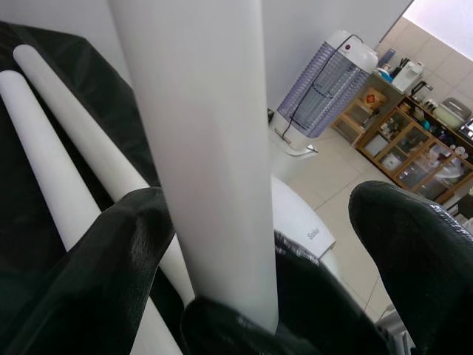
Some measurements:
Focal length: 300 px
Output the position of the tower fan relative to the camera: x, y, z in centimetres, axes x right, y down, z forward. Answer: (31.4, -34.6, 90.3)
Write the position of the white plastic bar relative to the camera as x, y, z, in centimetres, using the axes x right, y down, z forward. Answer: (-10.3, 0.0, 25.4)
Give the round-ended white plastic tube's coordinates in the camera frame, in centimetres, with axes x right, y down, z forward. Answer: (-0.9, -2.3, 5.6)
